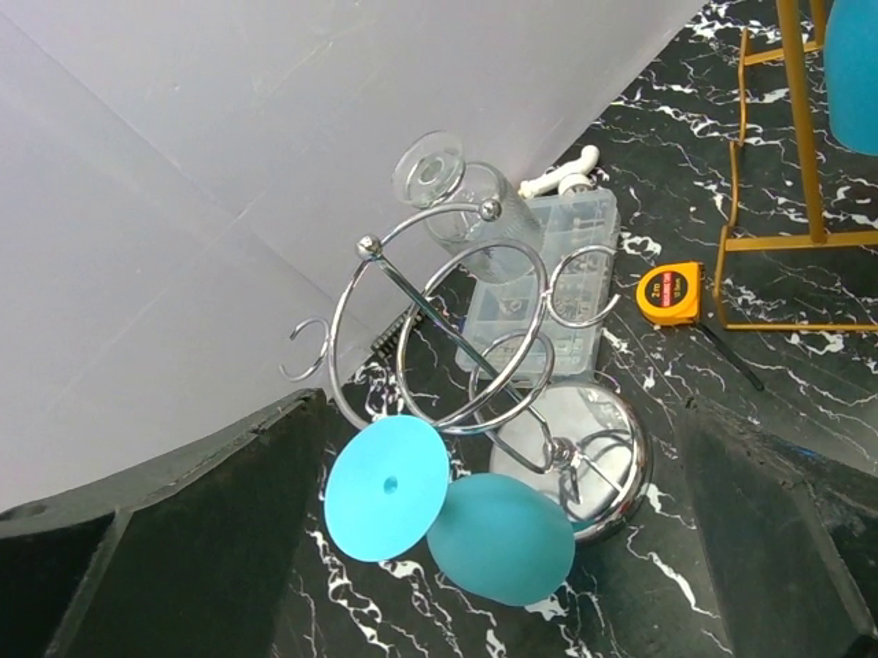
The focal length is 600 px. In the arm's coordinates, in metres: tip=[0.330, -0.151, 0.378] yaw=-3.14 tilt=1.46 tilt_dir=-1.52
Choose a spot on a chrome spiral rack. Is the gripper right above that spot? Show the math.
Chrome spiral rack: at (568, 442)
Where the gripper would land: (715, 603)
Gap right in the image ~ -0.096 m
Gap up in the image ~ 0.132 m
Image right, in the arm's axes = (cos(yaw), sin(yaw)) = (cos(-3.14), sin(-3.14)) = (-1.000, -0.002)
Image up, in the arm's axes = (-sin(yaw), cos(yaw)) = (0.002, -1.000)
Move = gap right * image right + gap up * image up = -0.096 * (-1.000, -0.002) + 0.132 * (0.002, -1.000) = (0.096, -0.132) m
Goal = tip + move = (0.330, -0.151) + (0.096, -0.132) = (0.426, -0.283) m
Length of the move = sqrt(0.096**2 + (-0.132)**2) = 0.163 m
Lined up (within 0.02 m)? 0.163 >= 0.02, so no
